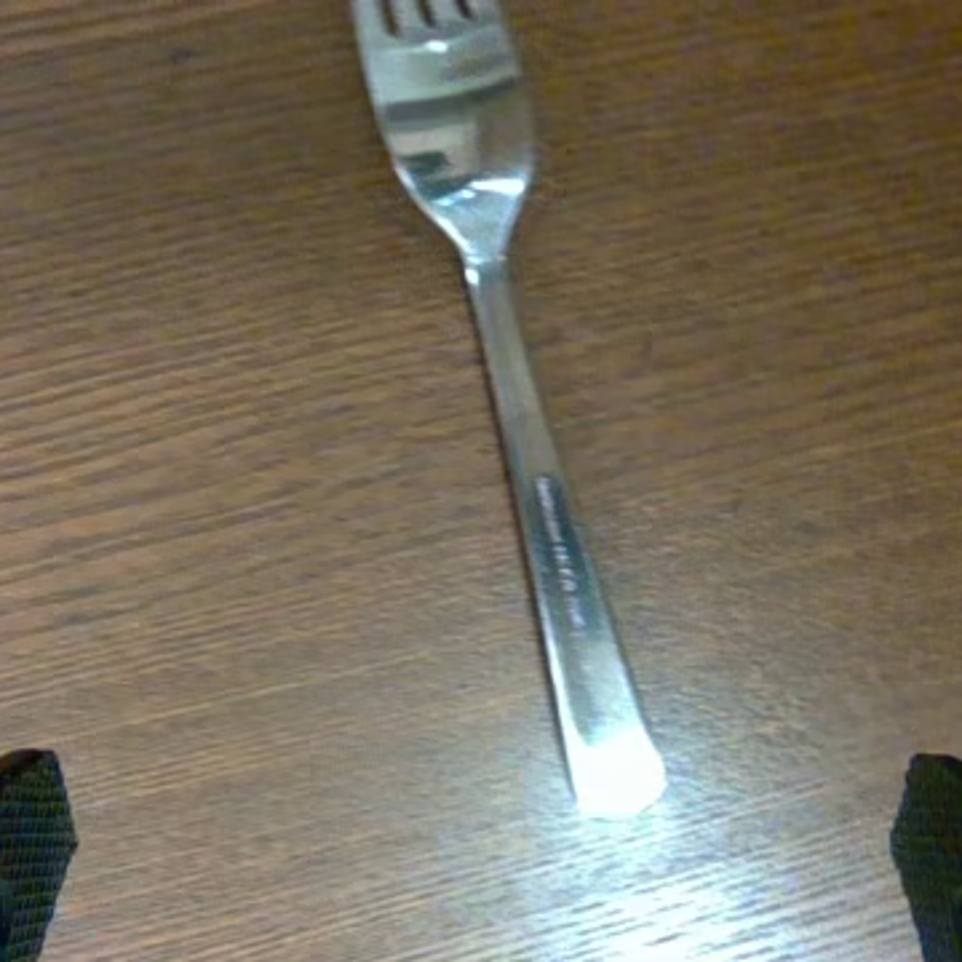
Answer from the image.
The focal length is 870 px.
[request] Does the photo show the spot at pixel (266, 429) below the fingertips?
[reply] no
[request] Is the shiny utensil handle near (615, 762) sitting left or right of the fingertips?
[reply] right
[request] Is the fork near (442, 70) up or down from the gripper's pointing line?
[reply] up
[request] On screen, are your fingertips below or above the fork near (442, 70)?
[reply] below
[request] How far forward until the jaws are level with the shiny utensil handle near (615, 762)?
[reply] 7.0 cm
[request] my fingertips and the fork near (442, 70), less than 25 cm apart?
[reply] yes
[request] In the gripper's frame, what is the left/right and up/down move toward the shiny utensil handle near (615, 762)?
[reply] 3.0 cm to the right and 5.9 cm down
